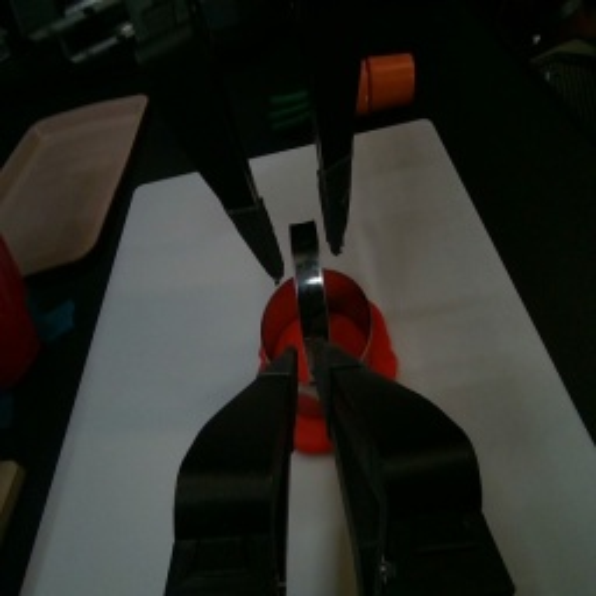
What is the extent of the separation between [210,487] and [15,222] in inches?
14.87

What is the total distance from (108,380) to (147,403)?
3.5 cm

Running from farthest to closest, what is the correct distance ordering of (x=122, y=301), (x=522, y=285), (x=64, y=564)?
1. (x=122, y=301)
2. (x=522, y=285)
3. (x=64, y=564)

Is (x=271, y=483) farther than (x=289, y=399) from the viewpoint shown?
No

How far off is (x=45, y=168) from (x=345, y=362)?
411 millimetres

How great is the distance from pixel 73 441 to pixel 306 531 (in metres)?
0.14

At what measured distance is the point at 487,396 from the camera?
183mm

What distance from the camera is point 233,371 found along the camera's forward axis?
0.21 meters

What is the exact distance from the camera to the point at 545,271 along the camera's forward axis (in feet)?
0.72

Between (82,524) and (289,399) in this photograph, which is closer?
(289,399)

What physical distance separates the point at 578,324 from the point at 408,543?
187 mm

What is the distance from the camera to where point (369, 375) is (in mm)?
108

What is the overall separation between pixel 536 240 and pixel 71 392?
307 millimetres

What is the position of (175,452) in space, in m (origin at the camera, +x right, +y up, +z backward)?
(-0.067, -0.060, -0.195)

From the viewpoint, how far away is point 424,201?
0.874 ft

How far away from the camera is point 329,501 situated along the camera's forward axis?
6.67 inches

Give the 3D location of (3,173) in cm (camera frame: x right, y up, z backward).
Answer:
(-30.6, 10.0, -37.0)

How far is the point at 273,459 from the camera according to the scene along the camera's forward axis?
7.4cm

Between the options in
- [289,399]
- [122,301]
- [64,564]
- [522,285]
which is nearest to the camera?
[289,399]

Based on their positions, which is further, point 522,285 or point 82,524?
point 522,285

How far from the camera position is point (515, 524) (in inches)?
6.01

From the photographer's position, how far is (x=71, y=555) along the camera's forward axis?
176 mm

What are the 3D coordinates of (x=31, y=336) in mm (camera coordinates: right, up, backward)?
(-181, -17, -242)
